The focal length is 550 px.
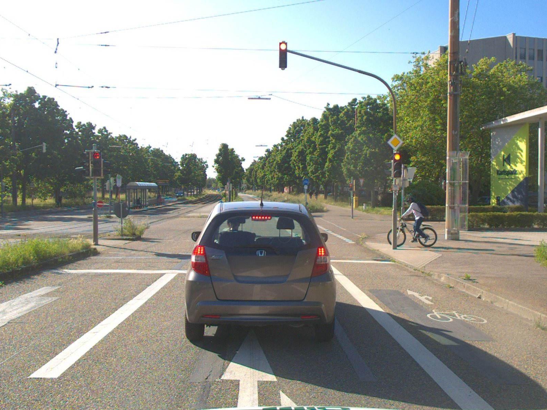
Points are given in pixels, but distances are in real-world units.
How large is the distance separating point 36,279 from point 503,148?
48334 mm

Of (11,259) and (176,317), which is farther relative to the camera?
(11,259)

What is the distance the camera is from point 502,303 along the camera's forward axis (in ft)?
29.0

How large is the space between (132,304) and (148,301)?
0.33 meters

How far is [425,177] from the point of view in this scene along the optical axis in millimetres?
62560

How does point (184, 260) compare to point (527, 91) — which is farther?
point (527, 91)

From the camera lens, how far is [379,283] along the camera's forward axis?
1094 centimetres

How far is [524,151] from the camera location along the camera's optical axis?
48.5m

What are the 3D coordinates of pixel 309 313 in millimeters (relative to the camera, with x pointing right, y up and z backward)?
(365, -1057, -5669)

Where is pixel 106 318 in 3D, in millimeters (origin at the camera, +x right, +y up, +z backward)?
(-2197, -1420, -7265)

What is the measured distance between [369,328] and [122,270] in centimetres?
708

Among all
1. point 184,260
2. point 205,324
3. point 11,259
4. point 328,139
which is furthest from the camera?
point 328,139

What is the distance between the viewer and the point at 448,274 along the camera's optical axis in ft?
37.7

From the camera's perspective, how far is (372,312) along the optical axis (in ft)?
26.1

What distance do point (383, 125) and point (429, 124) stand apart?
542 centimetres

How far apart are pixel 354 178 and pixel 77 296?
47.0 m

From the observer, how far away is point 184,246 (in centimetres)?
1892

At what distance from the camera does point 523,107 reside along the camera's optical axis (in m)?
54.7

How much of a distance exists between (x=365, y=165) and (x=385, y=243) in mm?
31926

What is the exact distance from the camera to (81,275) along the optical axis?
11509 millimetres

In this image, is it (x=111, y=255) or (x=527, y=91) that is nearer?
(x=111, y=255)

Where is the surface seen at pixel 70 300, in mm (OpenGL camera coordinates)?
(-3144, -1408, -8603)

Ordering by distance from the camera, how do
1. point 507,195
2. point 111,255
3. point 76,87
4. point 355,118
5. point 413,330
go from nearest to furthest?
point 413,330, point 111,255, point 76,87, point 507,195, point 355,118
